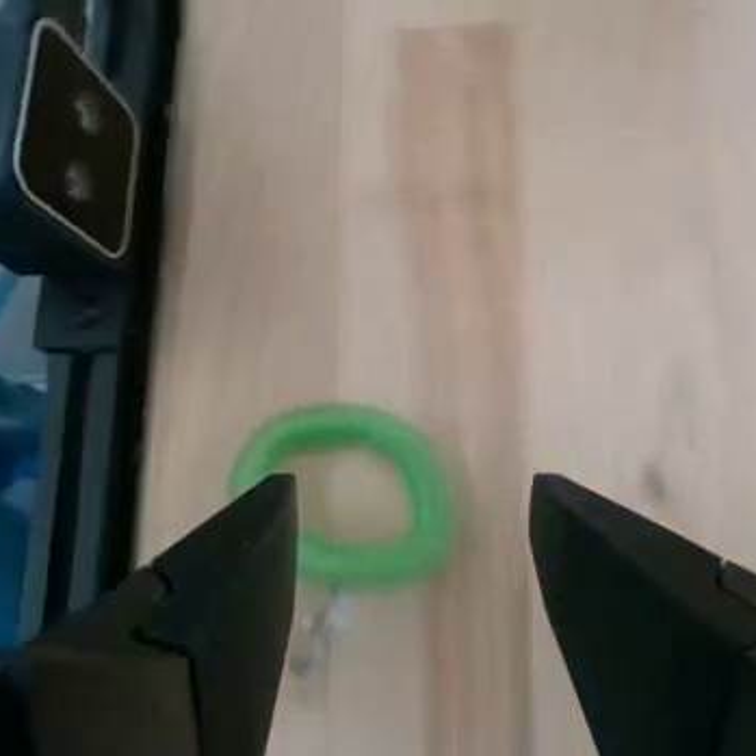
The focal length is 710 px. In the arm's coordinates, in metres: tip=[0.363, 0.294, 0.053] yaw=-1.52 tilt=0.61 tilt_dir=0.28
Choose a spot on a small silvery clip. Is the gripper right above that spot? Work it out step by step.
Small silvery clip: at (315, 629)
Going straight down, the gripper lands at: (441, 522)
Error right in the picture ≈ -0.031 m
Error up in the picture ≈ -0.024 m
Picture right, in the arm's axes = (cos(yaw), sin(yaw)) = (cos(-1.52), sin(-1.52)) = (0.051, -0.999)
Picture up, in the arm's axes = (-sin(yaw), cos(yaw)) = (0.999, 0.051)
Move = error right · picture right + error up · picture up = -0.031 · (0.051, -0.999) + (-0.024) · (0.999, 0.051) = (-0.026, 0.030) m
New position = tip + move = (0.363, 0.294) + (-0.026, 0.030) = (0.337, 0.324) m
Distance to move = √((-0.026)² + 0.030²) = 0.040 m
Lined up (within 0.02 m)? 0.040 ≥ 0.02, so no
